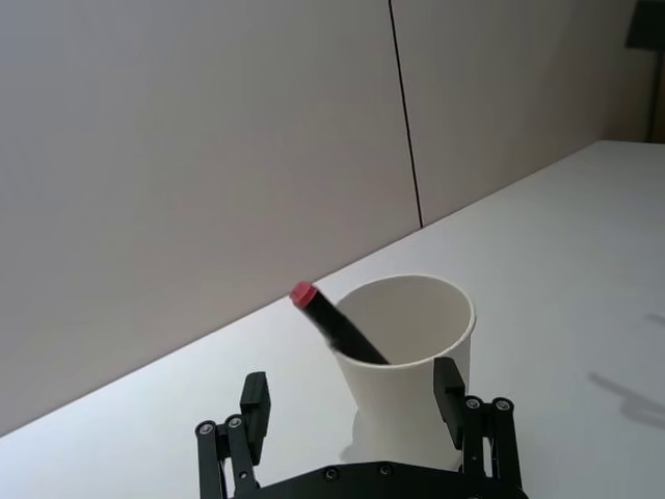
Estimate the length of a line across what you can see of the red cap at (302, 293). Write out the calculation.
Real span ≈ 1.3 cm
Edges: (293, 303), (312, 284)
Span in the image = √((312 − 293)² + (303 − 284)²) = 27 px
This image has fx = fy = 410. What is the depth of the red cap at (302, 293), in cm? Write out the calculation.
Depth = focal length × real span / span in the image = 410 × 1.3 / 27 = 19.7 cm
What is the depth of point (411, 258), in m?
0.507
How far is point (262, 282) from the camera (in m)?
0.467
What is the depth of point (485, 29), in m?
0.522
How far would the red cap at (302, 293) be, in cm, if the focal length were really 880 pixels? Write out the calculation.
Depth = focal length × real span / span in the image = 880 × 1.3 / 27 = 42.4 cm
